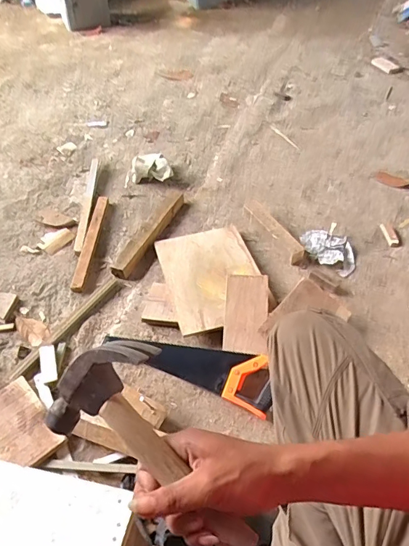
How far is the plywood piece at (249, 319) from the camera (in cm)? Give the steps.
Opposite edges: (249, 276), (244, 353)
Real span ≈ 17.8 cm
Span in pixels = sqrt((249 - 244)^2 + (353 - 276)^2) = 77 px
Focal length ≈ 440 px
Depth = focal length * real span / span in pixels = 440 * 17.8 / 77 = 101.7 cm
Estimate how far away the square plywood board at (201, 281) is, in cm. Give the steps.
Opposite edges: (193, 233), (222, 327)
Real span ≈ 25.5 cm
Span in pixels = sqrt((222 - 193)^2 + (327 - 233)^2) = 98 px
Depth = focal length * real span / span in pixels = 440 * 25.5 / 98 = 114.5 cm
